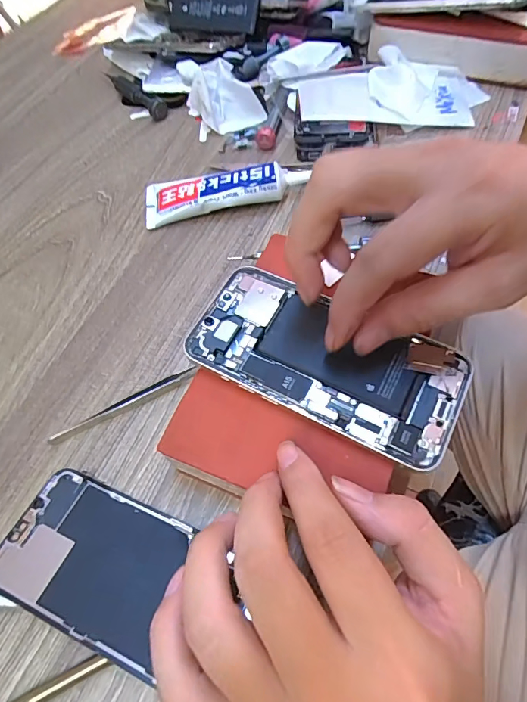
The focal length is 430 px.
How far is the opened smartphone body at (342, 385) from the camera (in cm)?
23.5
